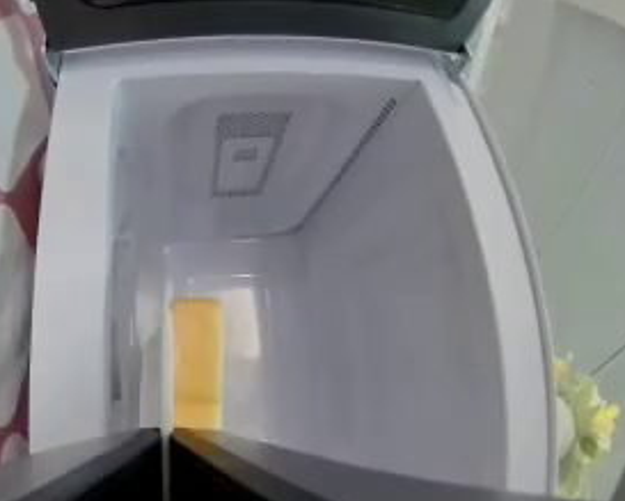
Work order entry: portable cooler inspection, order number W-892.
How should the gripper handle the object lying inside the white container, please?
Grip it gently and lift straight up.
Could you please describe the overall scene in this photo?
The photo looks down into an open, mostly empty white container that resembles a portable cooler or small fridge, with a dark lid at the top. A yellow block-like object rests inside, and dark gripper jaws show at the bottom edge. A pale tiled floor and some yellow flowers are visible on the right, with a red and white patterned surface on the left.
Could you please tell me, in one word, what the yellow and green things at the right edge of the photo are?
Flowers
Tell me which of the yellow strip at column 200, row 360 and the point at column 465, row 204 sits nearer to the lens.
yellow strip at column 200, row 360
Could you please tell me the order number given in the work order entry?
The order number is W-892.
